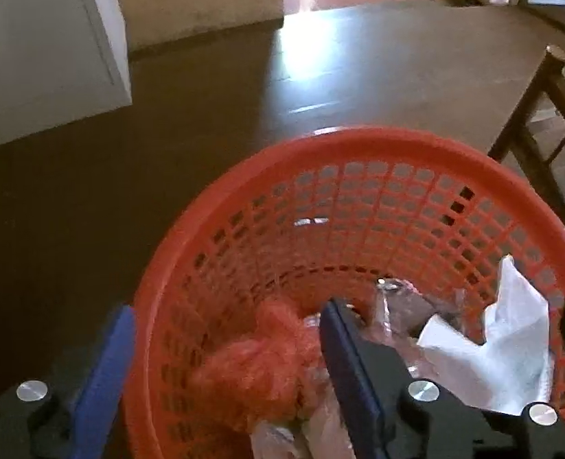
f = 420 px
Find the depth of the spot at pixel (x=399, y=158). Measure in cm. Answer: 19.8 cm.
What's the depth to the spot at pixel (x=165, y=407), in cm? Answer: 14.6 cm.
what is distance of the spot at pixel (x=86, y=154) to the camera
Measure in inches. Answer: 33.8 in.
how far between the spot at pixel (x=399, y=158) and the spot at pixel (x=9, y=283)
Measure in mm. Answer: 791 mm.
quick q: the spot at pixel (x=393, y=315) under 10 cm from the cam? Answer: No.
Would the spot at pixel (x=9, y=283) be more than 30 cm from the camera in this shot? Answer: Yes.
